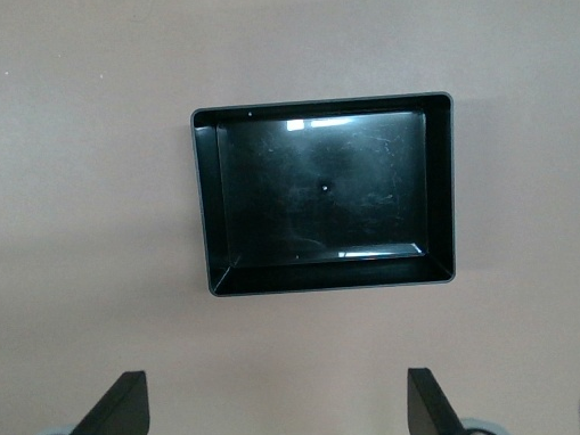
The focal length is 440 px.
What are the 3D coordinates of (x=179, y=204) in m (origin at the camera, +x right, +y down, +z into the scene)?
(-0.165, -0.020, 0.669)

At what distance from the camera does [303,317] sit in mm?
690

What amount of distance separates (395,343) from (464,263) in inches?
6.46

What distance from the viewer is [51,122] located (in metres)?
0.656

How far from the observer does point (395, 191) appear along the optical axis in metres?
0.646

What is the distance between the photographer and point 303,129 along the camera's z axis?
63.7 centimetres

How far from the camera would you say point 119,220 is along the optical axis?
0.678 metres

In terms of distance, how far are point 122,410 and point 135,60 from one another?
1.972 feet

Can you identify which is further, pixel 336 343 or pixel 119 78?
pixel 336 343

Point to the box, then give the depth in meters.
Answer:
(327, 194), 0.652 meters

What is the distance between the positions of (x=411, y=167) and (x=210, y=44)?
33.7 centimetres

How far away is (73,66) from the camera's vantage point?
0.640 m

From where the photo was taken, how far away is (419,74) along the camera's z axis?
0.614 metres

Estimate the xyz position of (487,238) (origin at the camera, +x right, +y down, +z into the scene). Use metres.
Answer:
(0.297, 0.032, 0.651)

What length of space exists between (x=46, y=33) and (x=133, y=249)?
0.333 metres

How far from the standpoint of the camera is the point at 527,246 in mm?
650

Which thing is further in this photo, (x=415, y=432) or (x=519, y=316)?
(x=519, y=316)

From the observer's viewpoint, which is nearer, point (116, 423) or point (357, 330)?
point (116, 423)
